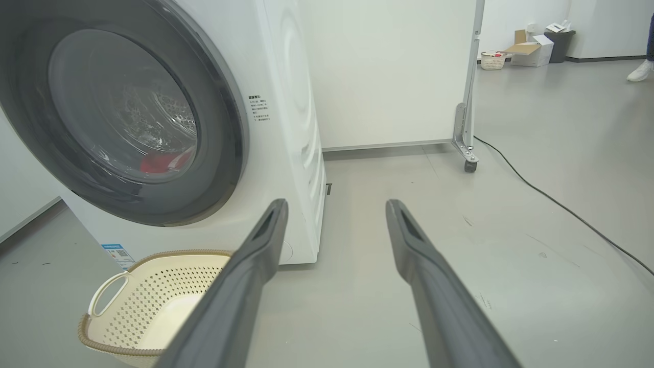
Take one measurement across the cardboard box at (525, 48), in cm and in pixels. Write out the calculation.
Physical span ≈ 31.0 cm
Endpoints: (512, 45), (550, 56)
Span in pixels = sqrt((550 - 512)^2 + (56 - 45)^2) = 40 px
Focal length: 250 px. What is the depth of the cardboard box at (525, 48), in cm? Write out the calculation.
Distance = focal length * physical span / span in pixels = 250 * 31.0 / 40 = 193.8 cm
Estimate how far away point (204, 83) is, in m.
0.355
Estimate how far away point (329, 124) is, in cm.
99.3
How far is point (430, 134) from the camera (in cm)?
99.1
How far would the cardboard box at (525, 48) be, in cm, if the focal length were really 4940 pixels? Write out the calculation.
Distance = focal length * physical span / span in pixels = 4940 * 31.0 / 40 = 3828.5 cm
